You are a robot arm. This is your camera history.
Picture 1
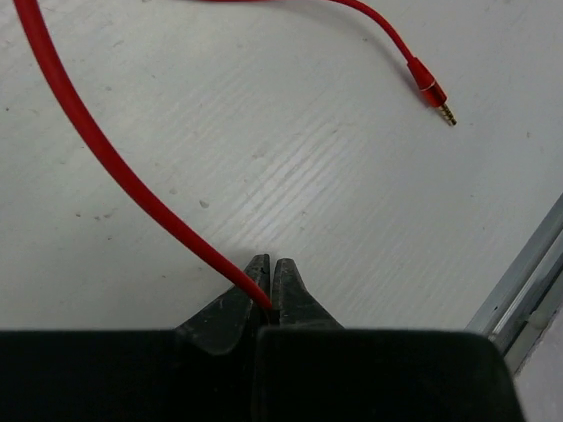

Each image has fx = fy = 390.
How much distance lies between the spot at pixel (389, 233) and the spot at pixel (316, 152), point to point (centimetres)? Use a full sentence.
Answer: The segment joining the spot at pixel (389, 233) and the spot at pixel (316, 152) has a length of 4.9 centimetres.
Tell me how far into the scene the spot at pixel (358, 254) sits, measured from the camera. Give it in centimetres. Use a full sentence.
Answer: From where the picture was taken, the spot at pixel (358, 254) is about 16.6 centimetres away.
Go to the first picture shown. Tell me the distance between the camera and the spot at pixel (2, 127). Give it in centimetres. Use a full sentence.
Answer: The photo places the spot at pixel (2, 127) at a depth of 12.2 centimetres.
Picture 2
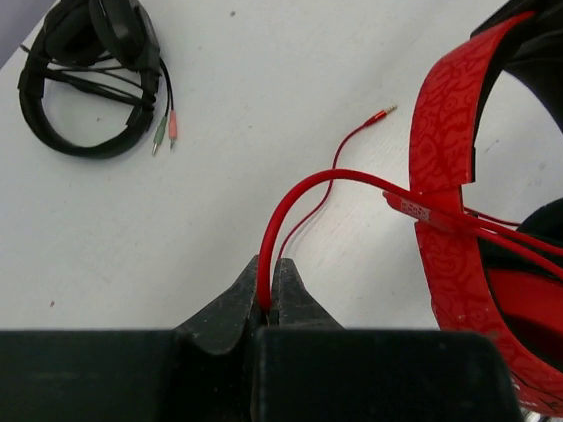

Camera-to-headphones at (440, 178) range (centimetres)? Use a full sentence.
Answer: Relative to the camera, the headphones at (440, 178) sit at a depth of 16.0 centimetres.
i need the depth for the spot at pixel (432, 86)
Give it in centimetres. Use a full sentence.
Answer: The spot at pixel (432, 86) has a depth from the camera of 17.9 centimetres.
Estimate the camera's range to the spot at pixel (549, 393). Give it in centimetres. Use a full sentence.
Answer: From where the picture was taken, the spot at pixel (549, 393) is about 15.3 centimetres away.
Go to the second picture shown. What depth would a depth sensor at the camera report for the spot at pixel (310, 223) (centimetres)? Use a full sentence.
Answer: From the lens, the spot at pixel (310, 223) is about 41.8 centimetres away.
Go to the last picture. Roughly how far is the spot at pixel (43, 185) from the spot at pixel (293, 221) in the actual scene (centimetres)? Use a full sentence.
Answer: The straight-line distance between the spot at pixel (43, 185) and the spot at pixel (293, 221) is 32.1 centimetres.
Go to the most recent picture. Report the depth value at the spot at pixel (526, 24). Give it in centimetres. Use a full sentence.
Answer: Relative to the camera, the spot at pixel (526, 24) sits at a depth of 17.7 centimetres.
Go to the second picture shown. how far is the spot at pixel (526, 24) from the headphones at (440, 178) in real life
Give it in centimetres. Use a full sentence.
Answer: The distance separating the headphones at (440, 178) and the spot at pixel (526, 24) is roughly 8.6 centimetres.
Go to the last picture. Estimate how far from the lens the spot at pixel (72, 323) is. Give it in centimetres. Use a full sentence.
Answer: The depth of the spot at pixel (72, 323) is 45.7 centimetres.
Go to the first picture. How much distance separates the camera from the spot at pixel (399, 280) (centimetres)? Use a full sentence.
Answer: The depth at the spot at pixel (399, 280) is 17.4 centimetres.
